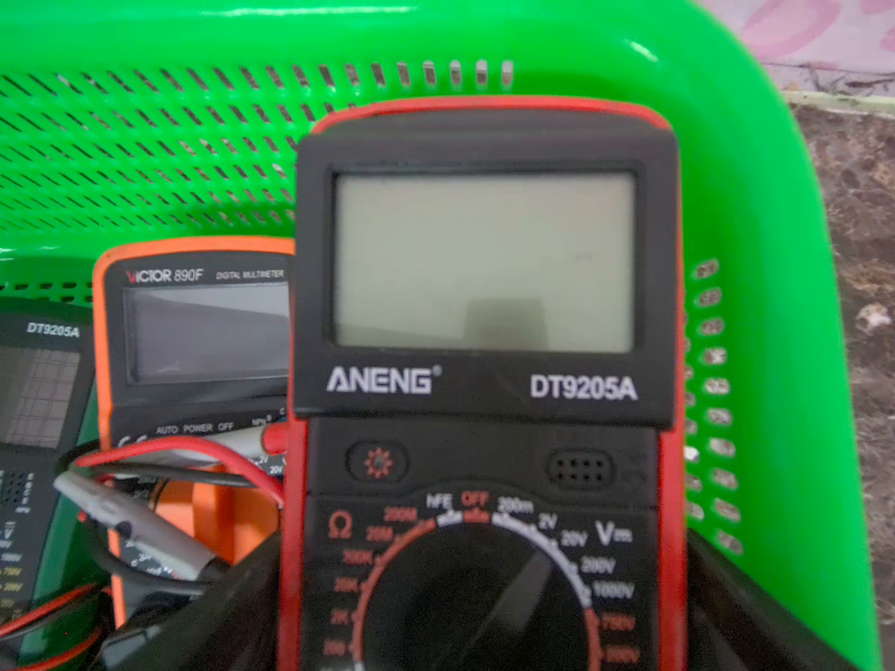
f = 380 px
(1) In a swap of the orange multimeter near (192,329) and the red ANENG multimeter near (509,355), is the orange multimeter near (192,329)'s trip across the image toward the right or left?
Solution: right
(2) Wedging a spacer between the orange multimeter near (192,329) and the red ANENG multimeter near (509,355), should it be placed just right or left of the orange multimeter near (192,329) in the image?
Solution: right
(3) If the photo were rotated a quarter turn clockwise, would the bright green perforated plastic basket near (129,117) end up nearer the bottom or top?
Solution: top
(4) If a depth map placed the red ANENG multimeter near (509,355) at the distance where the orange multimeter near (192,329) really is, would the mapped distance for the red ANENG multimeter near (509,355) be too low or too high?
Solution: too high
